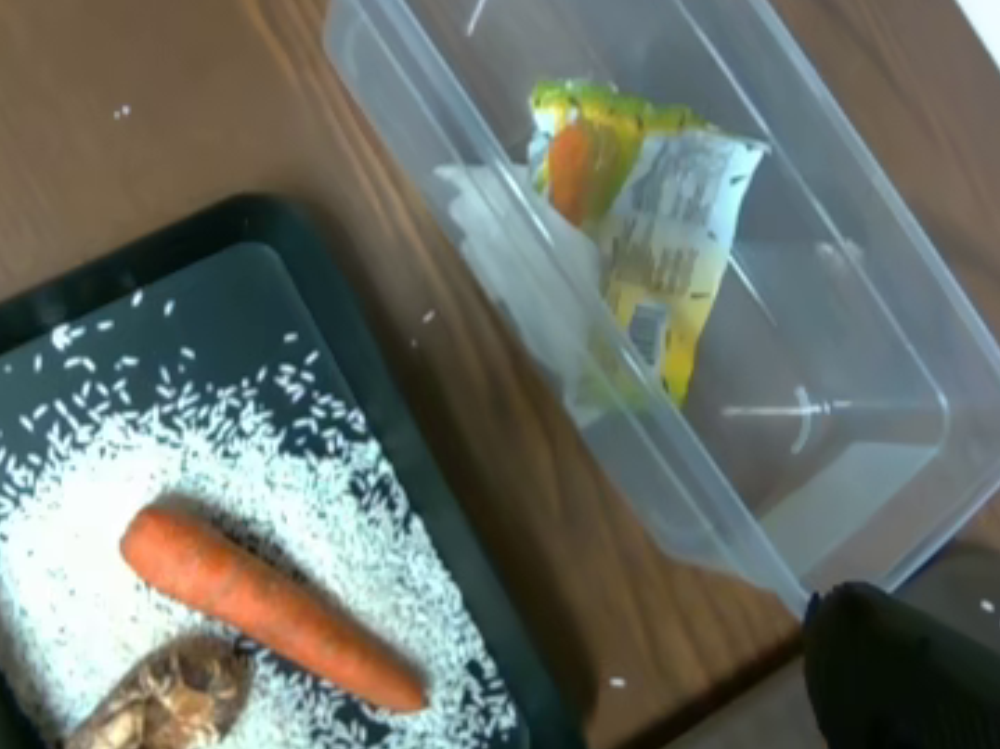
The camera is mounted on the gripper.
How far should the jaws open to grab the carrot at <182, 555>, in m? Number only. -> 0.024
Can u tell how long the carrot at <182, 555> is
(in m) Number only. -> 0.131
